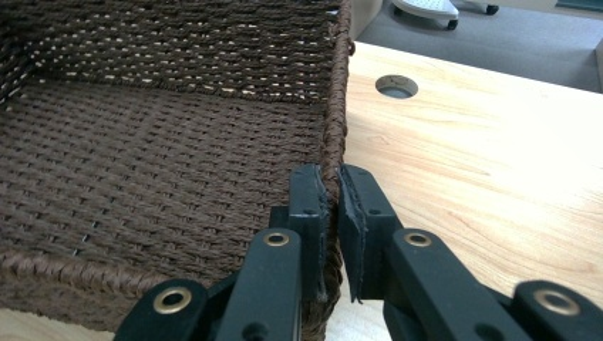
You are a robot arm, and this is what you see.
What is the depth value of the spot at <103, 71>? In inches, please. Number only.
13.7
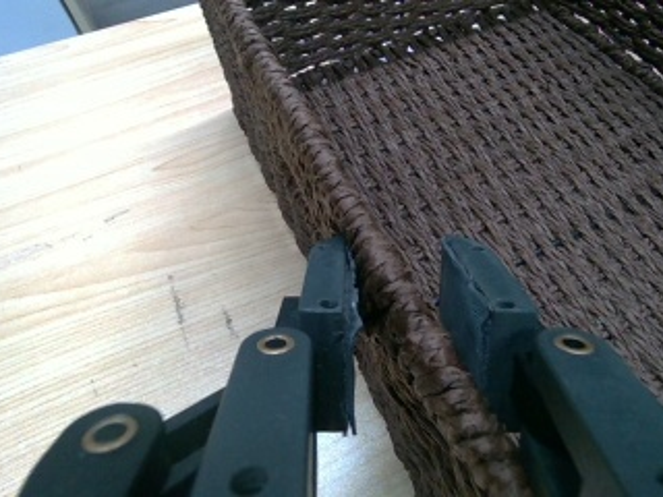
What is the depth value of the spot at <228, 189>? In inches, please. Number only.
10.4
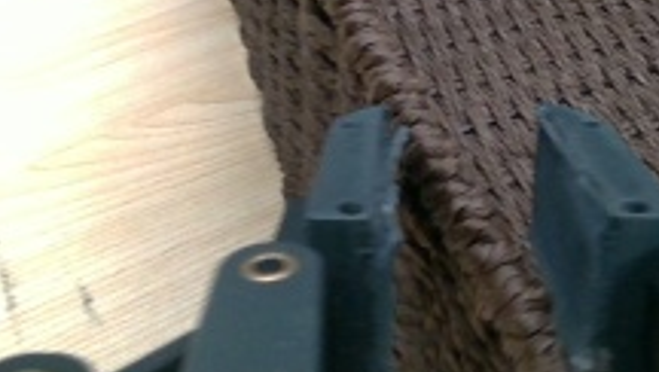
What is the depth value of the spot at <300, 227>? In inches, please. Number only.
3.3
